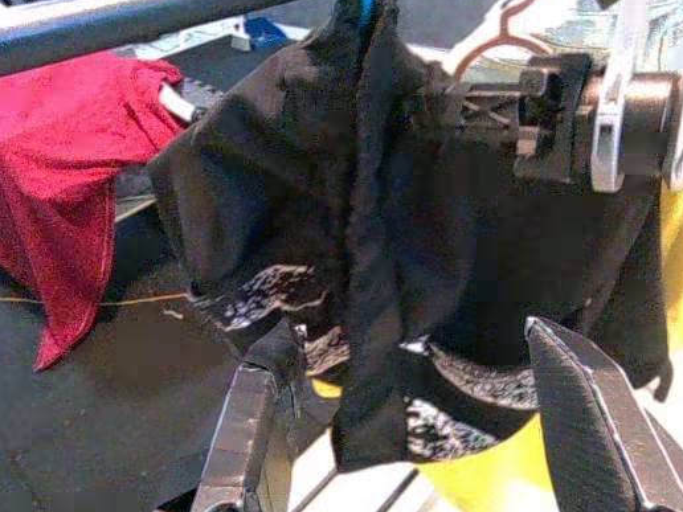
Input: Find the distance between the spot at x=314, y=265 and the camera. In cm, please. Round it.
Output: 36 cm
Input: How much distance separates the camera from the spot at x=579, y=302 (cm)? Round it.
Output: 33 cm
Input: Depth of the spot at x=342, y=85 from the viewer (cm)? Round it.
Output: 27 cm
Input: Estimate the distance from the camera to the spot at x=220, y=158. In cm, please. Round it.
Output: 32 cm
